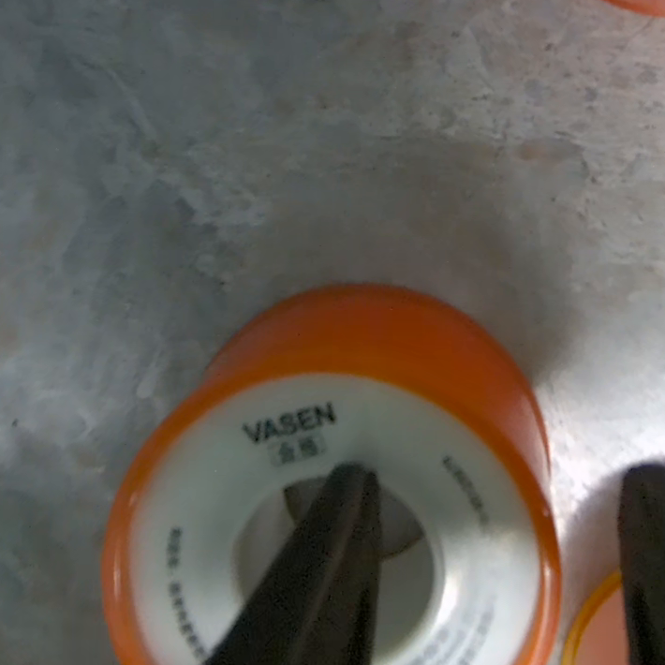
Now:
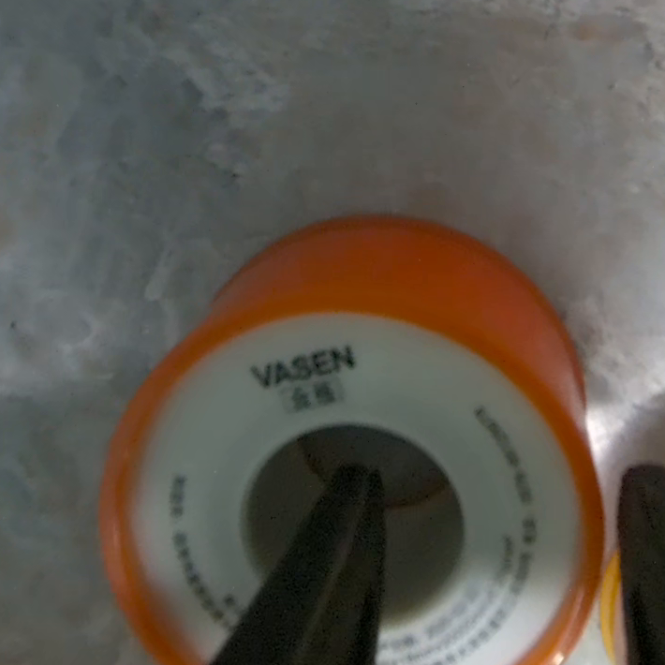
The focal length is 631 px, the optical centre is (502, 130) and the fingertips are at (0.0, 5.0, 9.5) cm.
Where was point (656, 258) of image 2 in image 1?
[599, 349]
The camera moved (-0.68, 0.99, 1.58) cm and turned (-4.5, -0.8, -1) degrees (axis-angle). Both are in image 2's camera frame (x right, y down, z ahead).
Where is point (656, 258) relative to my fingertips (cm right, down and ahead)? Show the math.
Same point in image 1: (599, 349)
Lens distortion: small
Corrected for the turn = (599, 349) rotated by (4.5, 0.8, 1) degrees = (602, 297)
Disparity in x = 602 - 656 = -54 px
Pixels from centre = 602 - 502 = 100 px
Depth = (focal length × move right - pixels from centre × move ahead) / disparity = (631 × (-0.68) - 100 × 1.58) / (-54) = (-429.08 - 158) / (-54) = -587.08 / (-54) = 10.9 cm
Right of the camera = (x - centre x) × depth / focal length = (656 - 502) × 10.9 / 631 = 2.7 cm
Down from the camera = (y - centre y) × depth / focal length = (258 - 130) × 10.9 / 631 = 2.2 cm
From the fingertips = (right, down, depth) - fingertips = (2.7, 2.2, 10.9) - (0.0, 5.0, 9.5) = (2.7, -2.8, 1.4) cm
Between the fingers? no
